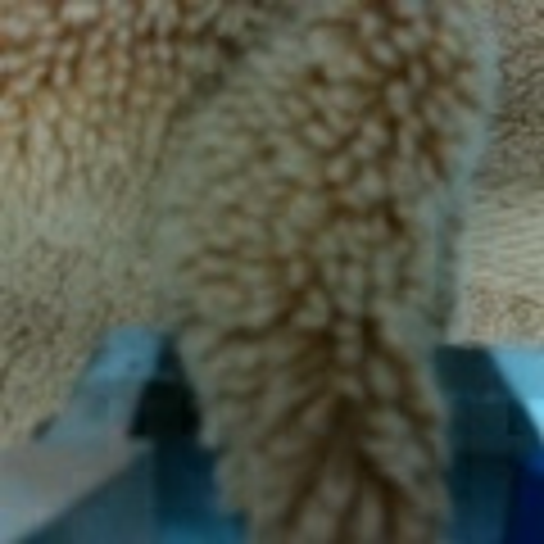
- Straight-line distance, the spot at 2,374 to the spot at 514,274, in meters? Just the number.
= 0.119
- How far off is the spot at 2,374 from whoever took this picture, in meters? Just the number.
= 0.120
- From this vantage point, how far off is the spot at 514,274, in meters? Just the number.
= 0.173
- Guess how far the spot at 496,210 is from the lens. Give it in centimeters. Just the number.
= 17.2
